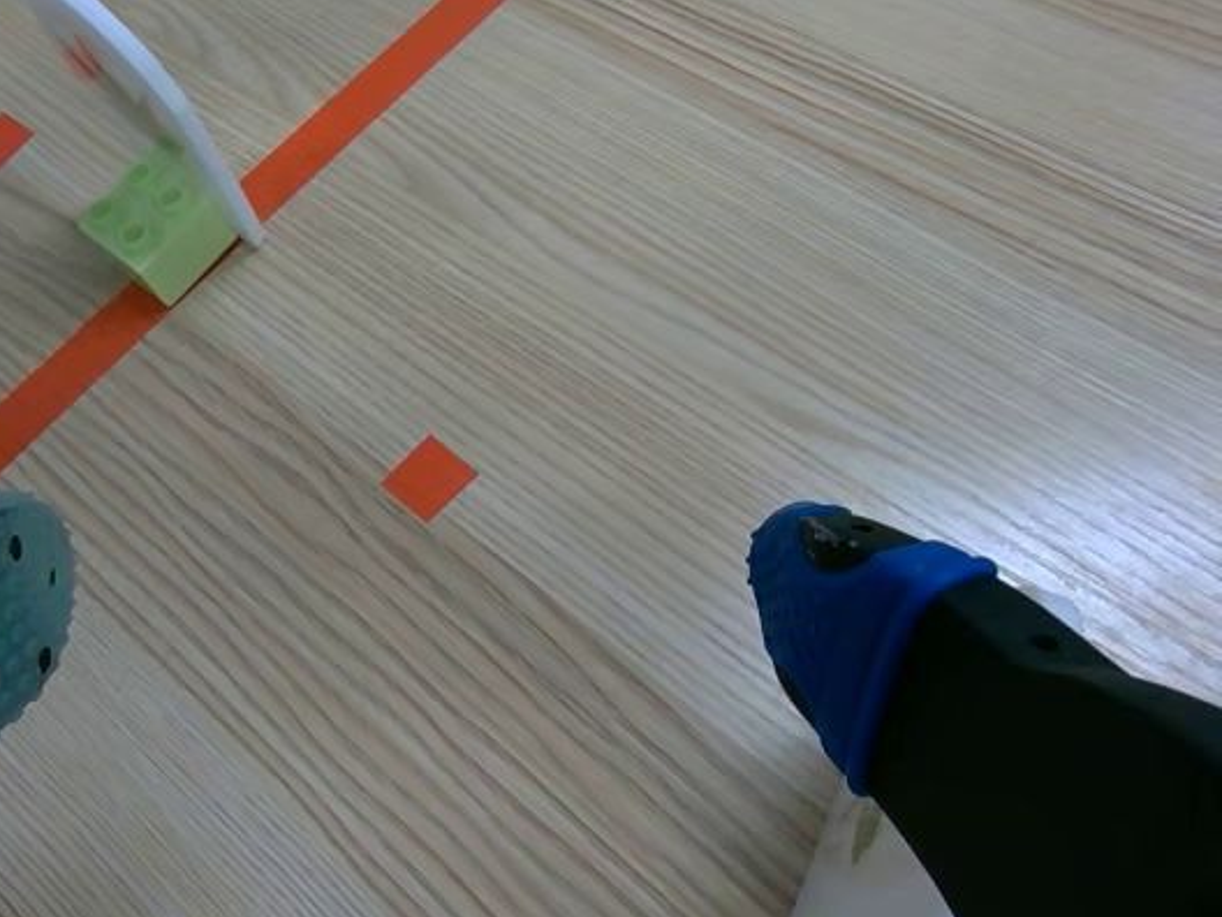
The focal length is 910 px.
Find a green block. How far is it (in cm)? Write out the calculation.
Position in the image: (160, 221)
Opposite edges: (123, 182), (208, 267)
Span in the image = √((208 − 123)² + (267 − 182)²) = 120 px
True span ≈ 3.5 cm
Distance from the camera = focal length × true span ÷ span in the image = 910 × 3.5 ÷ 120 = 26.5 cm
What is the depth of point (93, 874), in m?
0.224
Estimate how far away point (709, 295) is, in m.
0.264
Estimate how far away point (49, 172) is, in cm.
31.7
